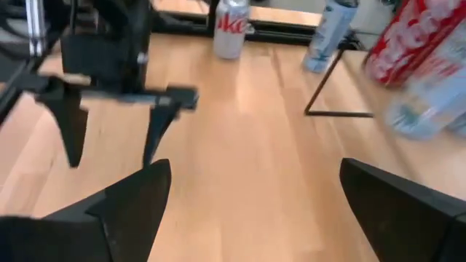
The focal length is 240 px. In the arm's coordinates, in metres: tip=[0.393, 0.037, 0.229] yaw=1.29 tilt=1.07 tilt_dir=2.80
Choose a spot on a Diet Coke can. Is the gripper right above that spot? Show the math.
Diet Coke can: at (230, 29)
Spot straight below the gripper: below the image
Gap right in the image ≈ 0.001 m
Gap up in the image ≈ 0.402 m
Image right, in the arm's axes = (cos(yaw), sin(yaw)) = (cos(1.29), sin(1.29)) = (0.277, 0.961)
Image up, in the arm's axes = (-sin(yaw), cos(yaw)) = (-0.961, 0.277)
Move = gap right * image right + gap up * image up = 0.001 * (0.277, 0.961) + 0.402 * (-0.961, 0.277) = (-0.386, 0.112) m
New position = tip + move = (0.393, 0.037) + (-0.386, 0.112) = (0.007, 0.149) m
Distance to move = sqrt((-0.386)^2 + 0.112^2) = 0.402 m
Lined up (within 0.02 m)? 0.402 >= 0.02, so no
